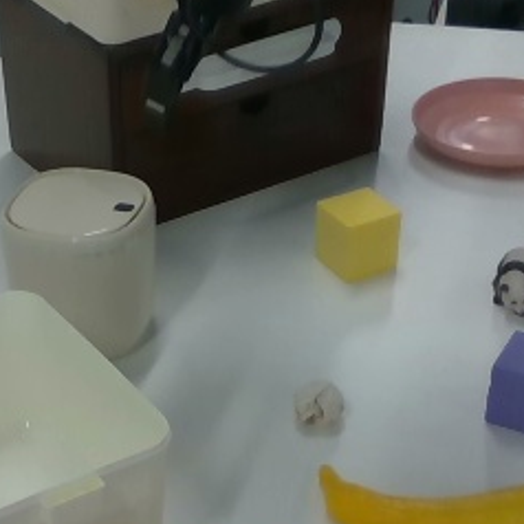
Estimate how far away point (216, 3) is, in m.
1.03
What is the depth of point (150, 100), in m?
1.12
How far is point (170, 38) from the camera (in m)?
1.06
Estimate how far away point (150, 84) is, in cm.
108.7
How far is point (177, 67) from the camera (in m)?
1.04
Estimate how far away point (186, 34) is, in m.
1.05
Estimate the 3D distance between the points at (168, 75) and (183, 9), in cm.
5.1
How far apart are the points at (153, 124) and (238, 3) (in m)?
0.14
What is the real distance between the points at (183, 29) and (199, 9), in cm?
2.2
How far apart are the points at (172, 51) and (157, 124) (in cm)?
9.9
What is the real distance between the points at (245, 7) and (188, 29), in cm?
4.7
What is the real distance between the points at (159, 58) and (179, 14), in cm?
3.8
